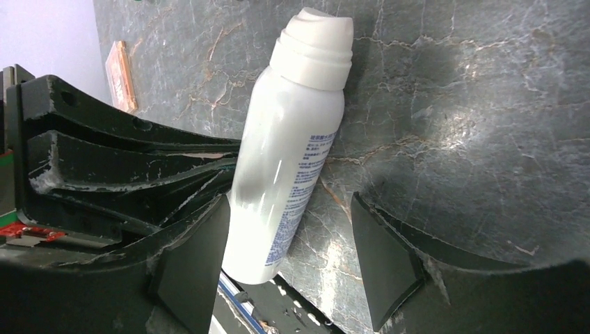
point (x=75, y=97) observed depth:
0.126m
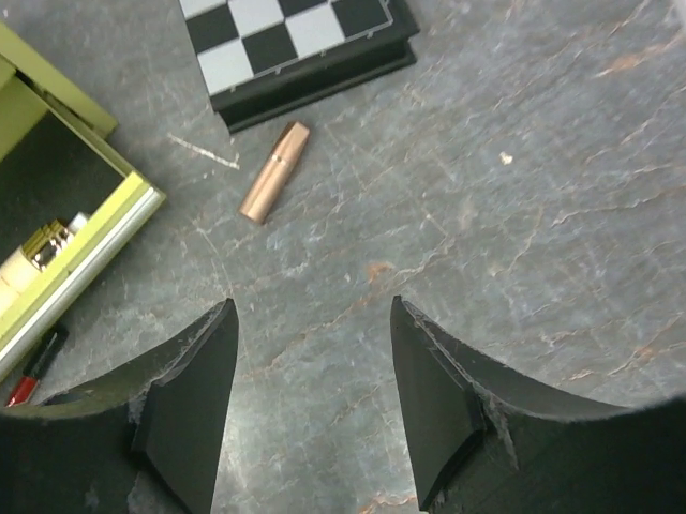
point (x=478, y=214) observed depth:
0.337m
